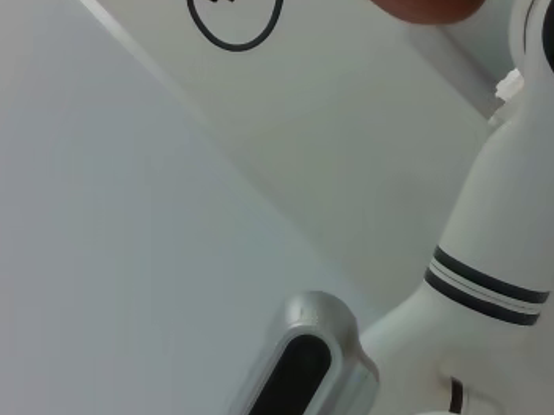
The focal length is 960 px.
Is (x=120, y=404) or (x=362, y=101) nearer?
(x=120, y=404)

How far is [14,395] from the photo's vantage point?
0.759 metres

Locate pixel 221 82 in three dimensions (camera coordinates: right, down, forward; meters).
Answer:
(-0.112, -0.251, 1.925)

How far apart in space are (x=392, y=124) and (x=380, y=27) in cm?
21.5

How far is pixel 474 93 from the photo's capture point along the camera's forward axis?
6.575 feet

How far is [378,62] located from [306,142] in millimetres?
239

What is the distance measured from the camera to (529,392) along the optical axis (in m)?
1.801

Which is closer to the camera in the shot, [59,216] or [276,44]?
[59,216]

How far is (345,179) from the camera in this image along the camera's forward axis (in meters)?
1.905

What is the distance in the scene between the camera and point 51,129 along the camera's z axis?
75.4cm

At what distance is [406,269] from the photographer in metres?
1.882

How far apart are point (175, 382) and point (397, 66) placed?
1.357m

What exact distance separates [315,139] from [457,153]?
293 mm

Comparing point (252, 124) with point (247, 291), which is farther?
point (252, 124)

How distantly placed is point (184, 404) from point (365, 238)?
1.164 m

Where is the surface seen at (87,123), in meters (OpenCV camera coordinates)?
(-0.148, -0.066, 0.751)

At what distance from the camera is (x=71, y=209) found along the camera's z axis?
29.63 inches

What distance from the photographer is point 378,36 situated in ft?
6.569

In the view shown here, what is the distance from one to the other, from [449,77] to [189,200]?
53.47 inches

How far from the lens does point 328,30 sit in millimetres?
1986

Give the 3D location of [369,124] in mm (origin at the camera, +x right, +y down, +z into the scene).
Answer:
(186, -168, 1946)
